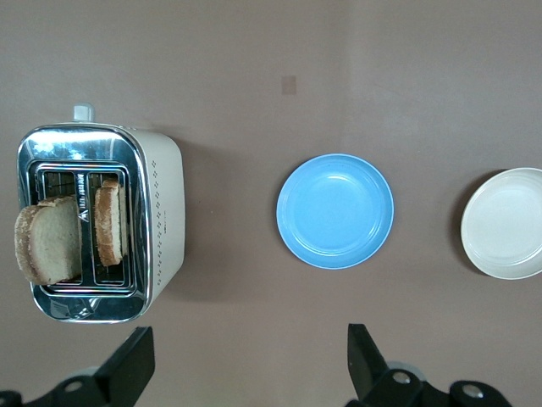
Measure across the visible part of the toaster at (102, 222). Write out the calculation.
Physical size ≈ 24.4 cm
Edge pixels: (97, 123), (107, 322)
Size in the image = √((107 - 97)² + (322 - 123)²) = 199 px
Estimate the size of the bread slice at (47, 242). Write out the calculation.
Physical size ≈ 9.6 cm
Edge pixels: (44, 200), (51, 283)
Size in the image = √((51 - 44)² + (283 - 200)²) = 83 px
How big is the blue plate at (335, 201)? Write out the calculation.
Physical size ≈ 19.7 cm
Edge pixels: (277, 211), (393, 211)
Size in the image = 393 - 277 = 116 px
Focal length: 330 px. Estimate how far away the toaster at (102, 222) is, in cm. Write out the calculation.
Depth = focal length × physical size / size in the image = 330 × 24.4 / 199 = 40.5 cm
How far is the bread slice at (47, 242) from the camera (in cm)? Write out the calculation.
Depth = focal length × physical size / size in the image = 330 × 9.6 / 83 = 38.2 cm
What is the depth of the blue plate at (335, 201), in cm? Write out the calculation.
Depth = focal length × physical size / size in the image = 330 × 19.7 / 116 = 56.0 cm
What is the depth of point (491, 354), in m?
0.63
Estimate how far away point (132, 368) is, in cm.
12.7
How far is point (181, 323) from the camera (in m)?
0.61
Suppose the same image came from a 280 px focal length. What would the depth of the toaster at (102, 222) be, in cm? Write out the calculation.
Depth = focal length × physical size / size in the image = 280 × 24.4 / 199 = 34.3 cm
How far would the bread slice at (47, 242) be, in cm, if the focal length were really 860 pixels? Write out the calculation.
Depth = focal length × physical size / size in the image = 860 × 9.6 / 83 = 99.5 cm
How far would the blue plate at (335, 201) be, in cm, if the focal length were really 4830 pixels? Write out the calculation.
Depth = focal length × physical size / size in the image = 4830 × 19.7 / 116 = 820.3 cm
